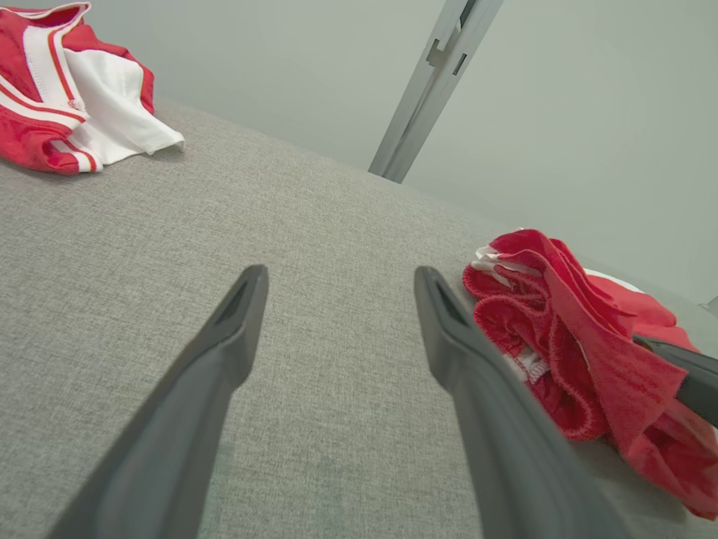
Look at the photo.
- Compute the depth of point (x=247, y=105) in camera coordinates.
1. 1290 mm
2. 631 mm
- 2
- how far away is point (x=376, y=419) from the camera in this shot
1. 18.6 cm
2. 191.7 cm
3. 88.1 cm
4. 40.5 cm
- 1
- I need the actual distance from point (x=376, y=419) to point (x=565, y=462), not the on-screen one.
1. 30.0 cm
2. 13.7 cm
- 2
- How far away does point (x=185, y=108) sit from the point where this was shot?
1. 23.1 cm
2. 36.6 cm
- 2
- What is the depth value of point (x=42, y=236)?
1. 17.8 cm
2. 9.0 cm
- 1
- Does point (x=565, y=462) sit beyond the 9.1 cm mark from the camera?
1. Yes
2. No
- 2
